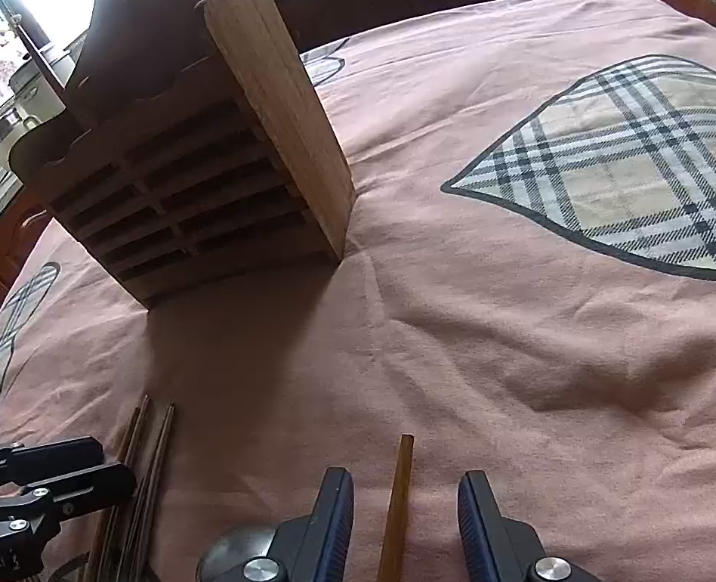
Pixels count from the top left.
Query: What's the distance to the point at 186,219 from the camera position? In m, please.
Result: about 0.221 metres
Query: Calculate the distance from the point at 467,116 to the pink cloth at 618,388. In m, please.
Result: about 0.208 metres
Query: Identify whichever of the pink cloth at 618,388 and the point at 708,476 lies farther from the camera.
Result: the pink cloth at 618,388
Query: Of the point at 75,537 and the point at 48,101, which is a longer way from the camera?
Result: the point at 48,101
